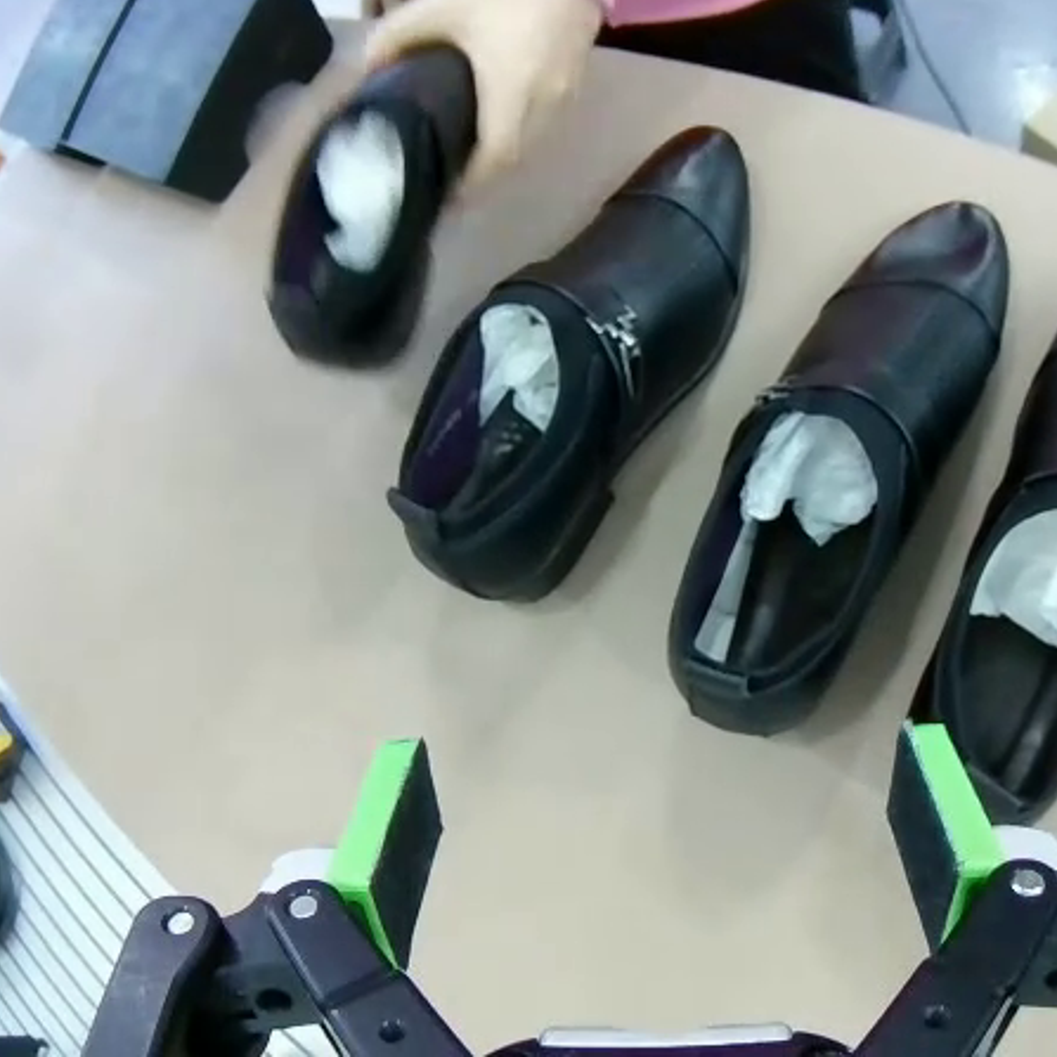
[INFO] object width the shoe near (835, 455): 0.074 m.
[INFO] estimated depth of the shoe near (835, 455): 0.320 m.
